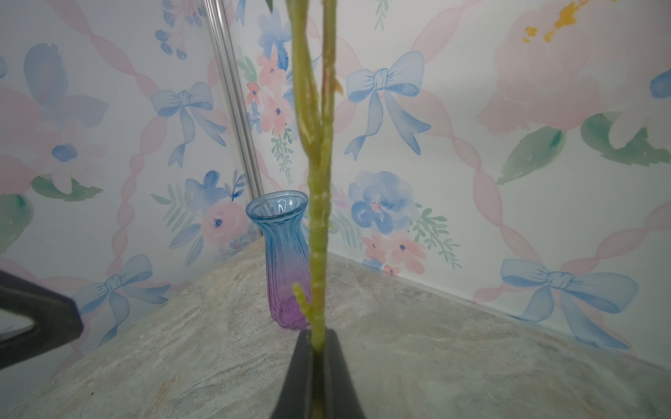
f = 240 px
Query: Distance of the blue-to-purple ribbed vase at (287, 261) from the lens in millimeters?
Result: roughly 387 millimetres
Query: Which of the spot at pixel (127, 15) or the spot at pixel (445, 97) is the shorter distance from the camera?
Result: the spot at pixel (445, 97)
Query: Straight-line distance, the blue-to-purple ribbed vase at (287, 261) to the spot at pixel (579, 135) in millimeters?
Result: roughly 427 millimetres
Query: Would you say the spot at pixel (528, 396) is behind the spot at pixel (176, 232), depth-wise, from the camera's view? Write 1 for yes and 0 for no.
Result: 0
